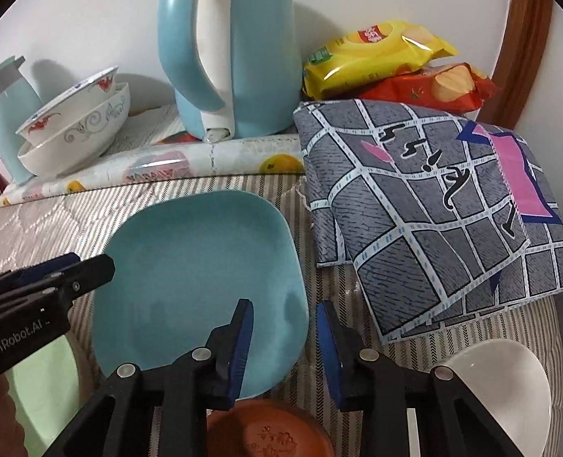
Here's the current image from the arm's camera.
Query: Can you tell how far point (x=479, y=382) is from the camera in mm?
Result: 89 mm
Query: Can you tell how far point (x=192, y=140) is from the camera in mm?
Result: 262 mm
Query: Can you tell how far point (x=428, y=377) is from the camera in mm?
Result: 63 mm
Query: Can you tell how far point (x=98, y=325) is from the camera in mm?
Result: 126 mm
